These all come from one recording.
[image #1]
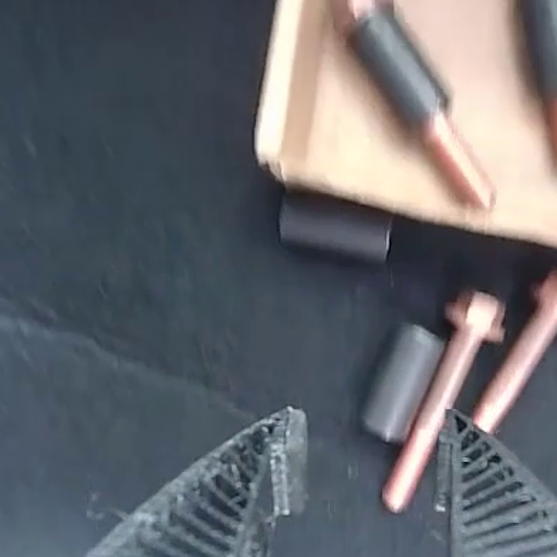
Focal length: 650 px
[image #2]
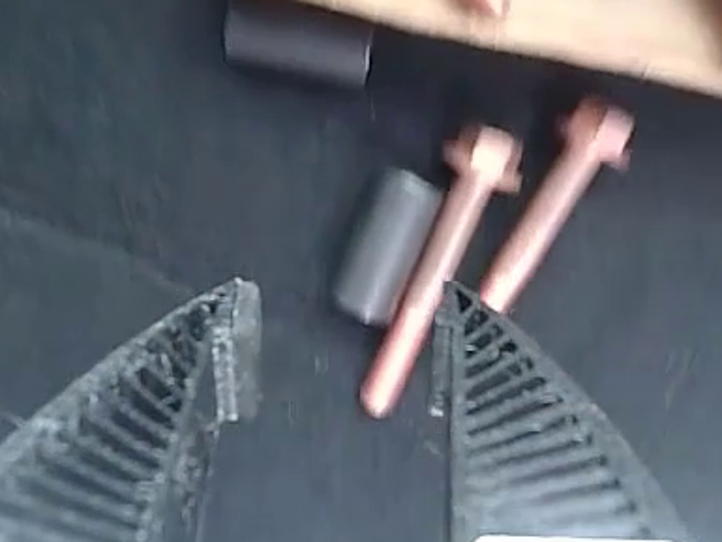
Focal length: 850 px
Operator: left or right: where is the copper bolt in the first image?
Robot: right
